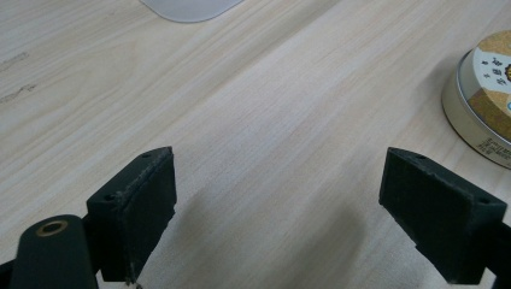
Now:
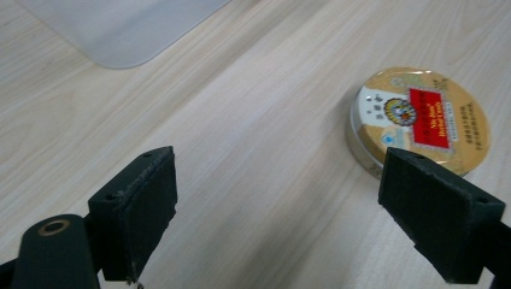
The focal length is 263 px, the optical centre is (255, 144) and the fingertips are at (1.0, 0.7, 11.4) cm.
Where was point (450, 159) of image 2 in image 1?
out of view
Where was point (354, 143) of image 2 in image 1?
[459, 115]
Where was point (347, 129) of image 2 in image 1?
[445, 100]
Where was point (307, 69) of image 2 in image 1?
[393, 36]
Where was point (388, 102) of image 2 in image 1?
[510, 67]
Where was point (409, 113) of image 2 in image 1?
out of view
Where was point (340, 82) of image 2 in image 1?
[431, 52]
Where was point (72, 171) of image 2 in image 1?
[132, 121]
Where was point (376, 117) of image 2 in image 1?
[497, 81]
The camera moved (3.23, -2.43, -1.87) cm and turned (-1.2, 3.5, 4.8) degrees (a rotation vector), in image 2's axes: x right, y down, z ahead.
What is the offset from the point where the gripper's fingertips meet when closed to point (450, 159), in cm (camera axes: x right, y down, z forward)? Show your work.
Same point in image 1: out of view, so can't triangulate
Estimated depth ≈ 12.9 cm
Right of the camera = (x - centre x) * depth / focal length = (450 - 255) * 12.9 / 263 = 9.6 cm
Down from the camera = (y - centre y) * depth / focal length = (159 - 144) * 12.9 / 263 = 0.7 cm
From the fingertips = (right, down, depth) - fingertips = (9.6, 0.7, 12.9) - (1.0, 0.7, 11.4) = (8.6, 0.0, 1.5) cm
Between the fingers? no
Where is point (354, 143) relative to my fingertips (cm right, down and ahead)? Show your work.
Same point in image 1: (459, 115)
Lens distortion: small
Without the rotation = (459, 115) rotated by (1.2, -3.5, -4.8) degrees = (432, 95)
Parallax in x = 432 - 354 = 78 px
Pixels from centre = 432 - 255 = 177 px
Depth = (focal length * move right - pixels from centre * move ahead) / parallax = (263 * 3.23 - 177 * (-1.87)) / 78 = (849.49 - (-330.99)) / 78 = 1180.48 / 78 = 15.1 cm
Right of the camera = (x - centre x) * depth / focal length = (354 - 255) * 15.1 / 263 = 5.7 cm
Down from the camera = (y - centre y) * depth / focal length = (143 - 144) * 15.1 / 263 = -0.1 cm
From the fingertips = (right, down, depth) - fingertips = (5.7, -0.1, 15.1) - (1.0, 0.7, 11.4) = (4.7, -0.8, 3.7) cm
Between the fingers? no
